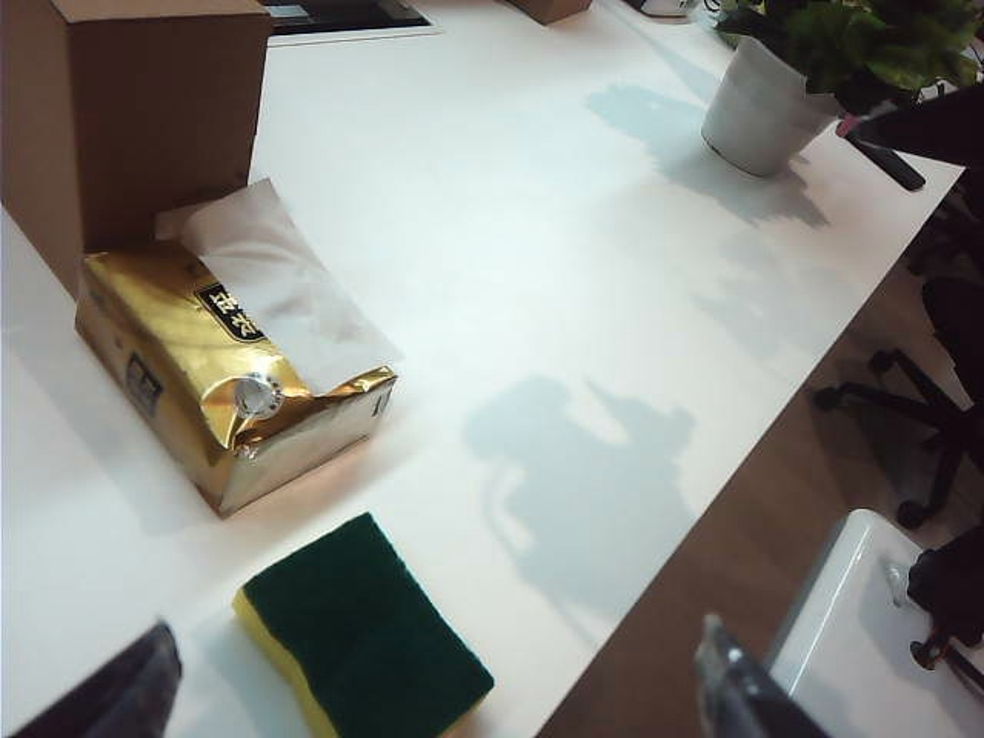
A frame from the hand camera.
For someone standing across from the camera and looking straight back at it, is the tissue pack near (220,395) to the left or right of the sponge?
right
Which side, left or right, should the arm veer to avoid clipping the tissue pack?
right
